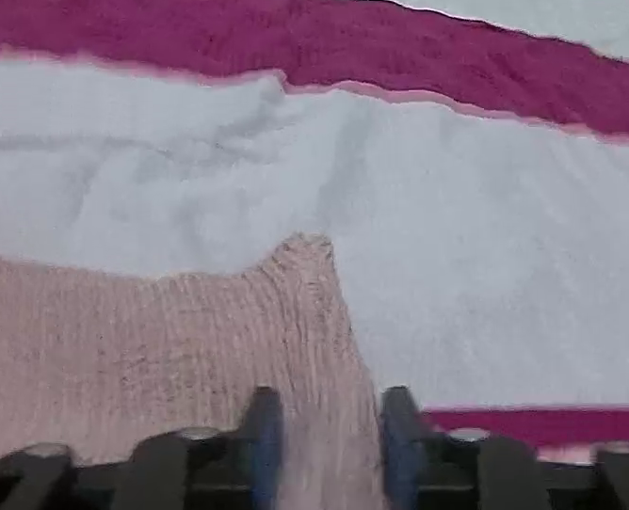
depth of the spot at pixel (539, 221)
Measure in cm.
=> 28
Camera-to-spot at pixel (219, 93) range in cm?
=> 32
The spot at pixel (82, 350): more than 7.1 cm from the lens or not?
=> Yes.
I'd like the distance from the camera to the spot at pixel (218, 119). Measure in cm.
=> 30
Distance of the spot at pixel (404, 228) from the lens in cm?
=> 26
